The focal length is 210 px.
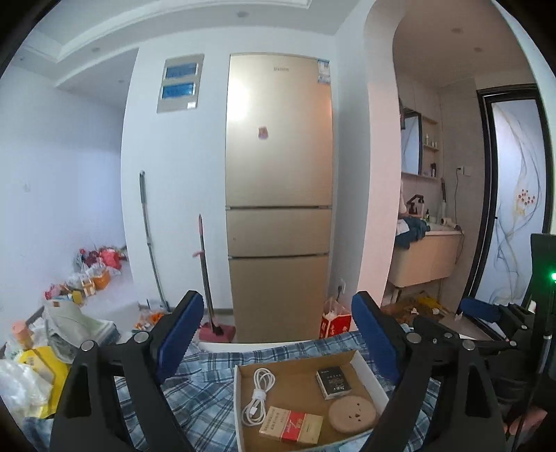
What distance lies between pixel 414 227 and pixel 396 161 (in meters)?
0.440

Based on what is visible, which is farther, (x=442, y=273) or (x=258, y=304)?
(x=442, y=273)

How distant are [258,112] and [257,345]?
3.057ft

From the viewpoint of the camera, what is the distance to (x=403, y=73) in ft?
4.298

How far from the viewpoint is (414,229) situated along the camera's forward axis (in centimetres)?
117.6

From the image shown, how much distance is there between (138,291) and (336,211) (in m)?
1.814

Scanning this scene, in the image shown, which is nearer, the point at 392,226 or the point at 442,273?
the point at 392,226

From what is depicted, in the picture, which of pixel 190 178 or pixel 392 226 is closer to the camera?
pixel 392 226

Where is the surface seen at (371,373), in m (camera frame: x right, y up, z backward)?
(0.169, -0.250, -0.297)

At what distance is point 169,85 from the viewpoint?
1166mm

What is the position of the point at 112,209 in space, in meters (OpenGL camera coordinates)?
(-2.542, 0.389, -2.531)

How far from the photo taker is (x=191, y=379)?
316 mm

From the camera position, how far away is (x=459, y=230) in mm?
1298

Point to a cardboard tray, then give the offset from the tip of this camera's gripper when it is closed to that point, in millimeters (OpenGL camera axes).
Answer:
(366,379), offset (166, -237, -176)

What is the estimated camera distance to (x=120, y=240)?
2.750 metres

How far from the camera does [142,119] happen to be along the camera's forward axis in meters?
1.208

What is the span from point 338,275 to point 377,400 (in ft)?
4.401

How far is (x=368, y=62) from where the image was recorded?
911 millimetres
